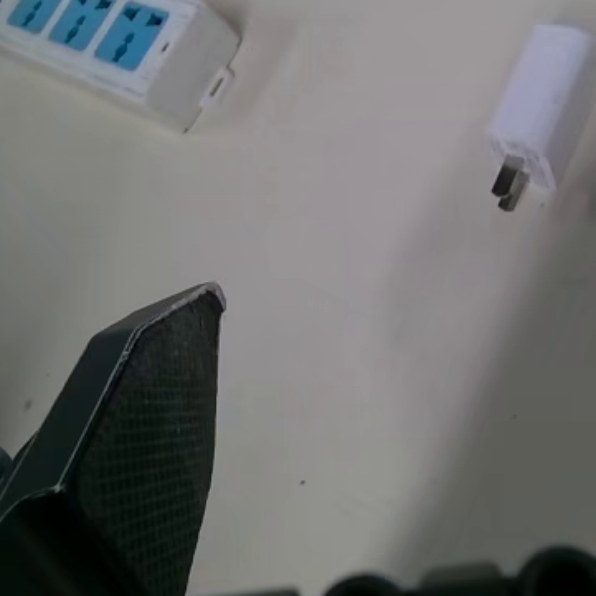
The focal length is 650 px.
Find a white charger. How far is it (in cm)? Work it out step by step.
Pixel: (543, 111)
Edges: (502, 207), (580, 30)
Apparent size = √((580 - 502)² + (207 - 30)²) = 193 px
Physical size ≈ 6.5 cm
Depth = focal length · physical size / apparent size = 650 · 6.5 / 193 = 21.9 cm
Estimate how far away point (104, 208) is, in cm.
30.4
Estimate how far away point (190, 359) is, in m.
0.090
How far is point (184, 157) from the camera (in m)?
0.303
